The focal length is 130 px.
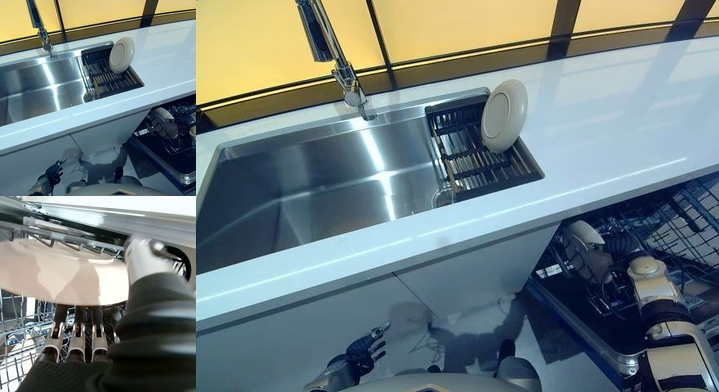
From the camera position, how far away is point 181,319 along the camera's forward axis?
0.164 ft

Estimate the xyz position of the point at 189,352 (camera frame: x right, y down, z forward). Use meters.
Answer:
(0.030, 0.019, 0.043)

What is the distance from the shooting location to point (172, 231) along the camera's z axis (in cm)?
16.2

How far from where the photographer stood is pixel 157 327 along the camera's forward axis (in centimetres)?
5.0

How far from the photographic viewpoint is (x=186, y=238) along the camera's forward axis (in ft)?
0.507

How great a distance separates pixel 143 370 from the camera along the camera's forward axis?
0.147 ft

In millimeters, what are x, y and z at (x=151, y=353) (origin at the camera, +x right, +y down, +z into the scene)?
(19, 21, 46)

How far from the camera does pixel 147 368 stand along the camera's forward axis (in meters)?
0.045

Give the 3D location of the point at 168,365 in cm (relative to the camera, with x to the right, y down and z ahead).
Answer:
(2.3, 2.4, 4.3)

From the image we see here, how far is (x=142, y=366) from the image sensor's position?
0.046m

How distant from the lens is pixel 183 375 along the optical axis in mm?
41

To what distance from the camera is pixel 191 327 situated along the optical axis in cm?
4.8
